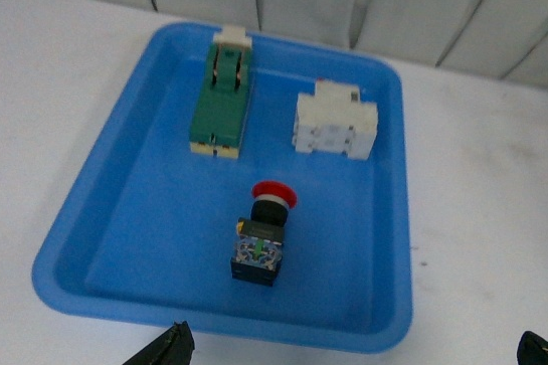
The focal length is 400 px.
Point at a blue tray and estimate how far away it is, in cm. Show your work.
Location: (113, 197)
Endpoints: (85, 162), (407, 205)
Apparent span = √((407 − 85)² + (205 − 162)²) = 325 px
True span ≈ 25.8 cm
Depth = focal length × true span / apparent span = 400 × 25.8 / 325 = 31.8 cm
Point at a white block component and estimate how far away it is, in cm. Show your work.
Location: (335, 121)
Endpoints: (296, 114), (377, 124)
Apparent span = √((377 − 296)² + (124 − 114)²) = 82 px
True span ≈ 7.6 cm
Depth = focal length × true span / apparent span = 400 × 7.6 / 82 = 37.1 cm
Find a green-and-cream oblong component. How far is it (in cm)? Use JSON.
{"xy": [223, 102], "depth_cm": 37.2}
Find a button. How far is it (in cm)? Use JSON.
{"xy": [260, 236], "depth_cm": 29.8}
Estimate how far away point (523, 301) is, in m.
0.344
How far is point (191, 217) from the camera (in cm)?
33.4
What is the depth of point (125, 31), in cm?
44.4
